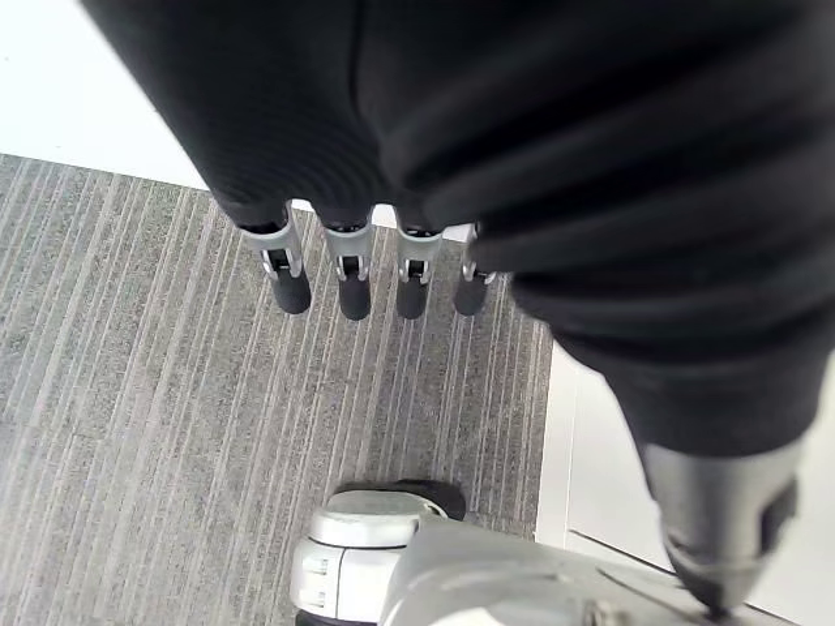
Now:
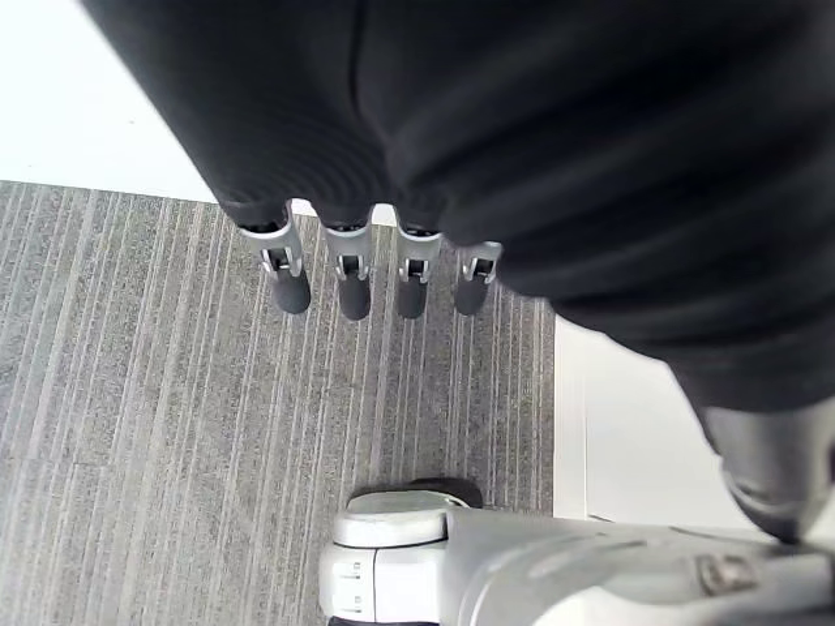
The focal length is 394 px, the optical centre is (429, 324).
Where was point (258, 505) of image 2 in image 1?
[245, 490]
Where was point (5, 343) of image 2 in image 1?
[19, 313]
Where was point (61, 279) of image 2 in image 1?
[78, 257]
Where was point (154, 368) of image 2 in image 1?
[158, 349]
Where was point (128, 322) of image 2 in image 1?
[137, 303]
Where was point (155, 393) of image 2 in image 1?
[157, 373]
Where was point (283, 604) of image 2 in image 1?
[260, 590]
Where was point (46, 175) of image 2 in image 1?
[72, 156]
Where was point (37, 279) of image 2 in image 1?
[55, 255]
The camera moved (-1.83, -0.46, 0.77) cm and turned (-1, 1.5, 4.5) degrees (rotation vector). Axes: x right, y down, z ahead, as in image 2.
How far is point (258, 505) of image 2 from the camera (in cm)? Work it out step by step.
Same point in image 1: (245, 490)
Lens distortion: small
With the camera's turn undone = (245, 490) rotated by (1, -1.5, -4.5) degrees = (247, 498)
Shift in x = 247 - 258 = -11 px
Pixels from centre = 247 - 429 = -182 px
Depth = (focal length * move right - pixels from centre * move ahead) / shift = (394 * (-1.83) - (-182) * 0.77) / (-11) = (-721.02 - (-140.14)) / (-11) = -580.88 / (-11) = 52.8 cm
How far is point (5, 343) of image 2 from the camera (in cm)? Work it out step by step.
Same point in image 1: (19, 313)
Lens distortion: small
With the camera's turn undone = (19, 313) rotated by (1, -1.5, -4.5) degrees = (-3, 339)
Shift in x = -3 - 5 = -8 px, too small to triangulate
Depth: about 53.2 cm
